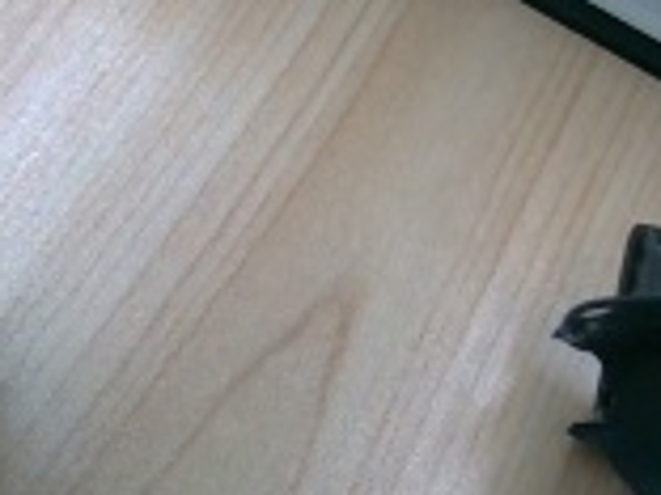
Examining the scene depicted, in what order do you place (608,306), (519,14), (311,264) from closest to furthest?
(608,306)
(311,264)
(519,14)

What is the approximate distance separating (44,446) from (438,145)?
0.062 meters

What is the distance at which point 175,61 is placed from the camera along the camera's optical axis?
0.123m

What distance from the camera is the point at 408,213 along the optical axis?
0.380 ft

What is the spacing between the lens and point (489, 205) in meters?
0.118

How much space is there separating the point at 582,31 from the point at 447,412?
0.059 meters

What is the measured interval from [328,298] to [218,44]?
40 millimetres

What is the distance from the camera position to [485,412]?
10.5 cm

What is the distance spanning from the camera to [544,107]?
126mm

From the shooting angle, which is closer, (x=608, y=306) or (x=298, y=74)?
(x=608, y=306)

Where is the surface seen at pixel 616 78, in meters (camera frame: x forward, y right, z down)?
(0.131, 0.037, -0.022)

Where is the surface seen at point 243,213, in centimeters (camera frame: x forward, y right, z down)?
(11.3, -1.1, -0.4)

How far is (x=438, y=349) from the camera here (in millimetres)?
108

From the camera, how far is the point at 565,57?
13.1 centimetres

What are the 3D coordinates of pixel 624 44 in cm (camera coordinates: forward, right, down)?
(13.1, 3.8, -2.7)

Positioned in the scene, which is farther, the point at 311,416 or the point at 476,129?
the point at 476,129

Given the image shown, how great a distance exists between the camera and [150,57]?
12.2 cm

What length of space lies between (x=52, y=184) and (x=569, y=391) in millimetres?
66

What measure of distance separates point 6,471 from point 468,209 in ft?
0.208

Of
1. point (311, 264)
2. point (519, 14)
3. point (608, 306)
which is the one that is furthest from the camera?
point (519, 14)

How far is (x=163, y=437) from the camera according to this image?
0.322 feet

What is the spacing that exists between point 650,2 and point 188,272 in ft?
0.233

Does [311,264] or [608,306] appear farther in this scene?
[311,264]
